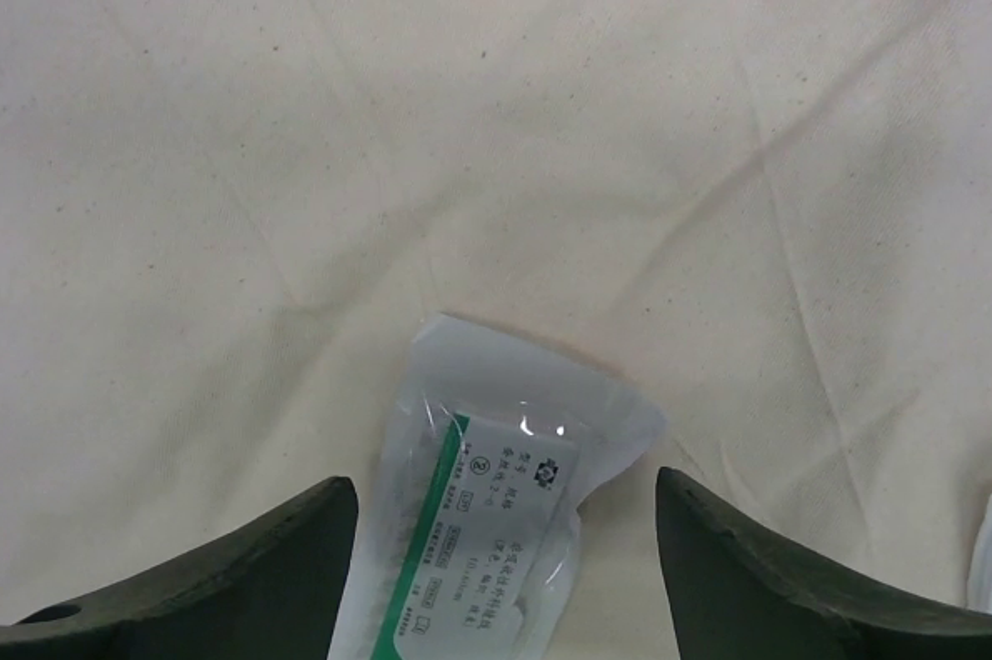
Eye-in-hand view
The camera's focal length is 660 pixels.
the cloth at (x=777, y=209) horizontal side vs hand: Right.
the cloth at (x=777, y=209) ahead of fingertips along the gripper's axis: 0.047 m.
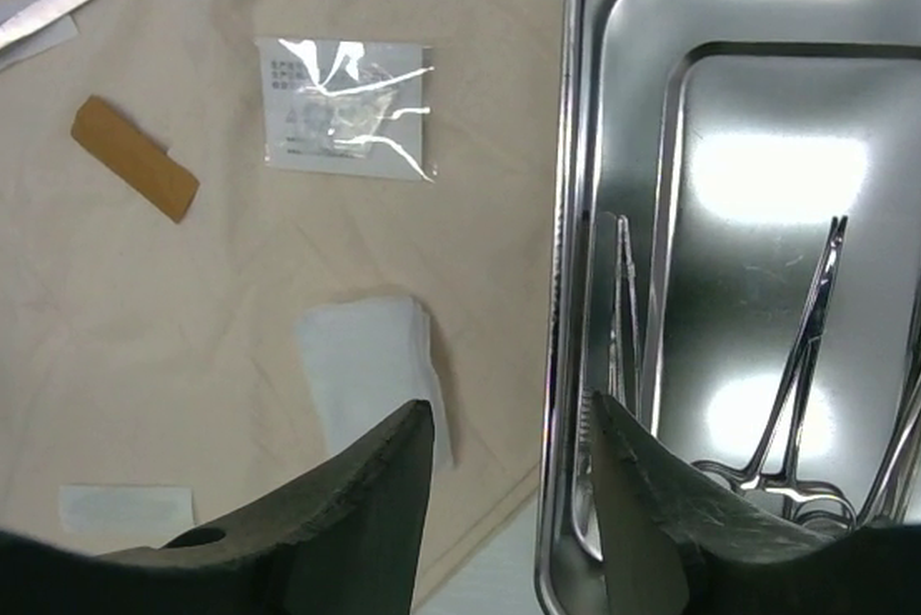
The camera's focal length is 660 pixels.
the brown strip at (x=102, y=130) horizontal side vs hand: Left.
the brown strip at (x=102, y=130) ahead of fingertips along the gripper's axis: 0.153 m.
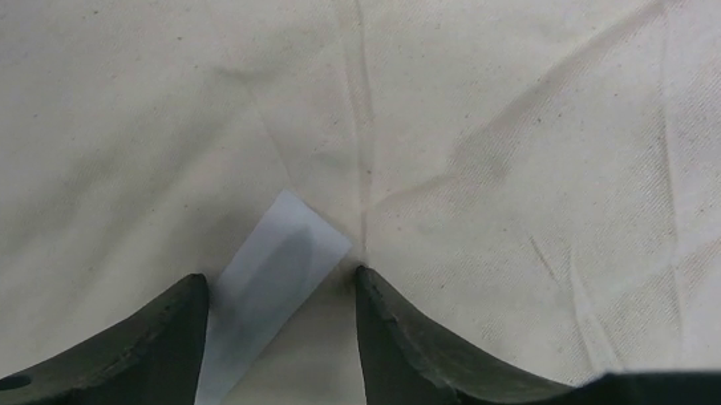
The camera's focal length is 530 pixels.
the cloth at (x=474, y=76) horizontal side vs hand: Right.
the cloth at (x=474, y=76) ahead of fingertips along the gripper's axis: 0.031 m.
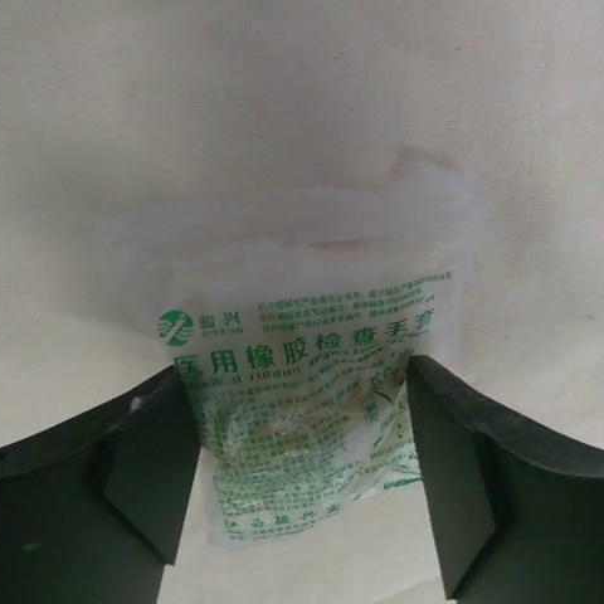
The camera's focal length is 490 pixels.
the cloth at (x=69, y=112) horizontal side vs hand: Left.
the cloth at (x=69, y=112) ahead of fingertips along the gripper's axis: 0.028 m.
